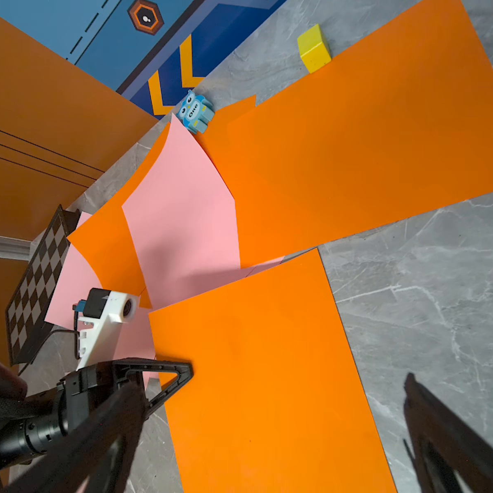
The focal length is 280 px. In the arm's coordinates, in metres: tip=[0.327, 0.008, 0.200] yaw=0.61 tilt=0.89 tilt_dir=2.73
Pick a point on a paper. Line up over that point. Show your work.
Paper: at (276, 428)
Going straight down, the gripper lands at: (388, 349)
Gap right in the image ≈ -0.117 m
Gap up in the image ≈ -0.078 m
Image right, in the arm's axes = (cos(yaw), sin(yaw)) = (cos(0.61), sin(0.61)) = (0.820, 0.573)
Image up, in the arm's axes = (-sin(yaw), cos(yaw)) = (-0.573, 0.820)
Move = gap right × image right + gap up × image up = -0.117 × (0.820, 0.573) + (-0.078) × (-0.573, 0.820) = (-0.051, -0.131) m
Goal = tip + move = (0.327, 0.008) + (-0.051, -0.131) = (0.276, -0.123) m
Distance to move = √((-0.051)² + (-0.131)²) = 0.141 m
Lined up before moving (within 0.02 m)? 0.141 ≥ 0.02, so no
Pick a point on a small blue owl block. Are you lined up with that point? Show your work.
Small blue owl block: at (196, 114)
Going straight down, the gripper lands at: (388, 349)
Gap right in the image ≈ -0.255 m
Gap up in the image ≈ 0.322 m
Image right, in the arm's axes = (cos(yaw), sin(yaw)) = (cos(0.61), sin(0.61)) = (0.820, 0.573)
Image up, in the arm's axes = (-sin(yaw), cos(yaw)) = (-0.573, 0.820)
Move = gap right × image right + gap up × image up = -0.255 × (0.820, 0.573) + 0.322 × (-0.573, 0.820) = (-0.394, 0.118) m
Goal = tip + move = (0.327, 0.008) + (-0.394, 0.118) = (-0.067, 0.126) m
Distance to move = √((-0.394)² + 0.118²) = 0.411 m
Lined up (within 0.02 m)? 0.411 ≥ 0.02, so no
